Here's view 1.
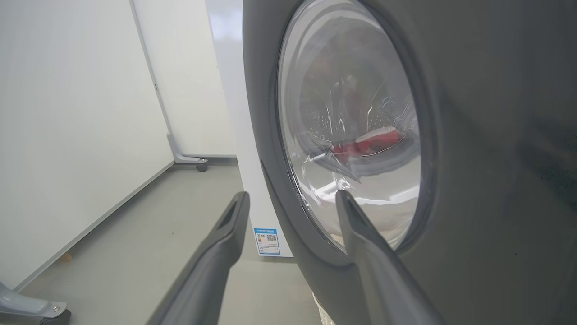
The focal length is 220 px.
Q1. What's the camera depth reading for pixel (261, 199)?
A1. 55.0cm

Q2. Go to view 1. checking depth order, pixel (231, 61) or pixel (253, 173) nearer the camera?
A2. pixel (231, 61)

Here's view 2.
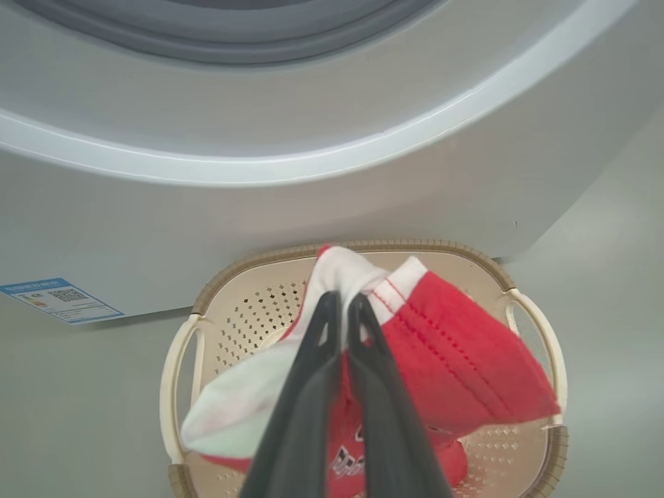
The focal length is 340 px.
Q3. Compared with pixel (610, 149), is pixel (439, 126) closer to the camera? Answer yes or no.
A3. yes

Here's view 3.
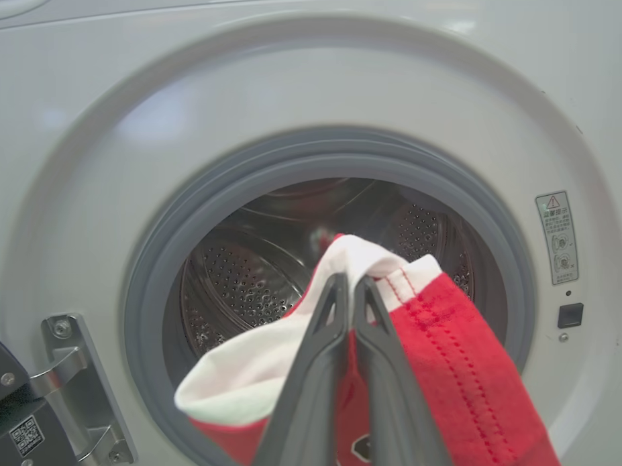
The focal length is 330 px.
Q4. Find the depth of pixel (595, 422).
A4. 26.2cm

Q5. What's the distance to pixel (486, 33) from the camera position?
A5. 18.0cm

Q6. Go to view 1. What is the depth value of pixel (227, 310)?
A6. 50.1cm

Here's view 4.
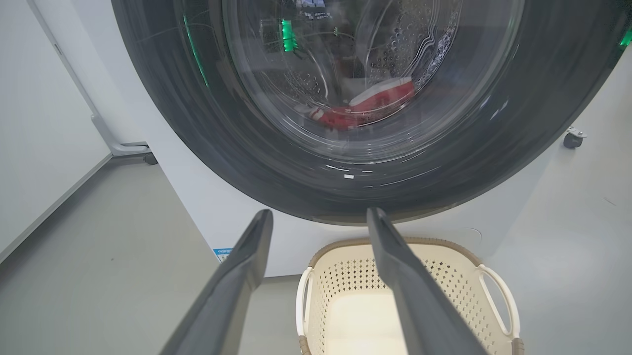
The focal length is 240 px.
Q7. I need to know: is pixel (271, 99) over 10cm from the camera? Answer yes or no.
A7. yes

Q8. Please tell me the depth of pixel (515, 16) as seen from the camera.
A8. 23.5cm

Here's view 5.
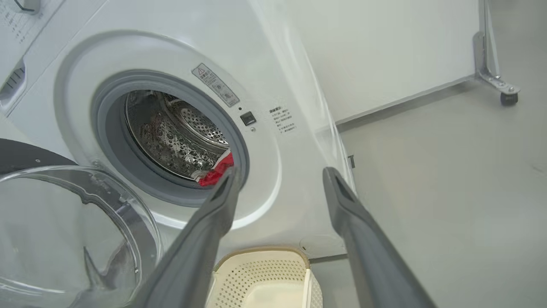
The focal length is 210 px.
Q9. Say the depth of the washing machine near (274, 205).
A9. 45.9cm

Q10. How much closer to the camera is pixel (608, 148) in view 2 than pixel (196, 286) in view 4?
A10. 19.0cm

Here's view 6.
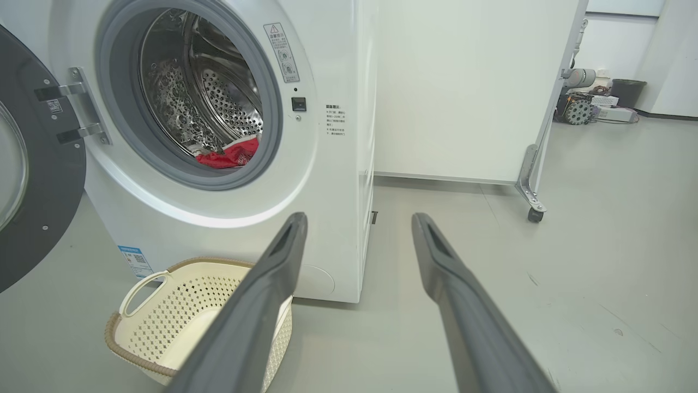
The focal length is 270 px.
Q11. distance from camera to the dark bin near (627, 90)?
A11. 249.1cm

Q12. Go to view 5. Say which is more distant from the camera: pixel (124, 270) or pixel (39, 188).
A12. pixel (124, 270)

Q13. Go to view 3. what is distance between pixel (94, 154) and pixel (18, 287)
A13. 10.7cm

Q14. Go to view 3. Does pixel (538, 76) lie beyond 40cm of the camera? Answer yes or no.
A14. no

